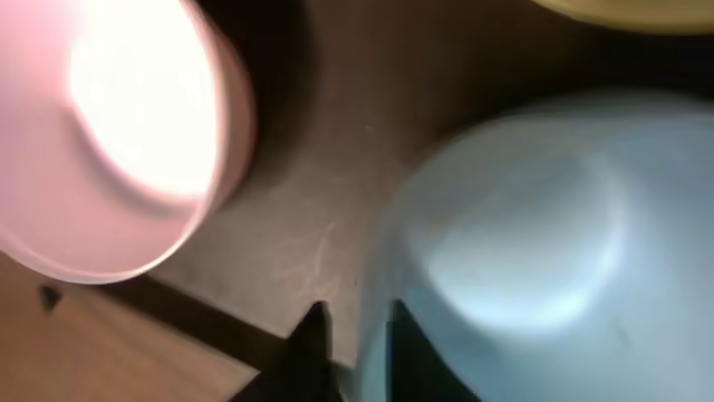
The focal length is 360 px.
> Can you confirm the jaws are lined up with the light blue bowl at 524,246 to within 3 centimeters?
No
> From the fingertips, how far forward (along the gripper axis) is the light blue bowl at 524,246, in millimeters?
Around 46 millimeters to go.
